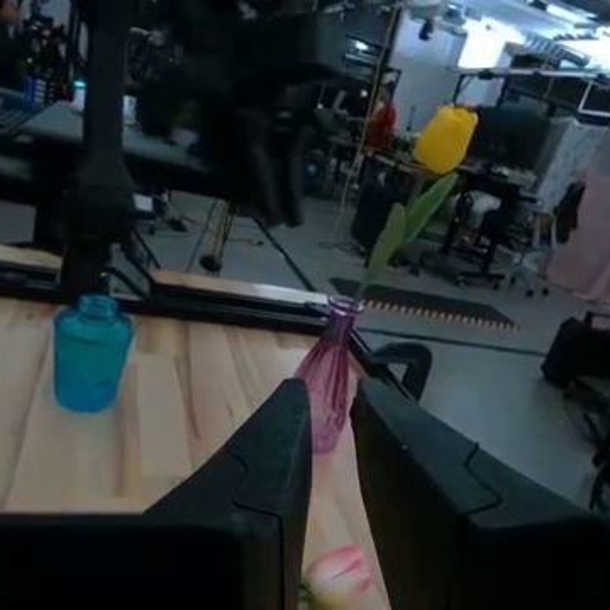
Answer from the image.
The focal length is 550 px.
**Question:** Where is the flower near (336, 578) left-right relative to the gripper fingers, and how far? Roughly is fine.
**Answer:** 26 millimetres to the right

**Question:** How much does the wrist need to advance for the fingertips to be even with the flower near (336, 578)? Roughly is fine.
**Answer:** 197 millimetres

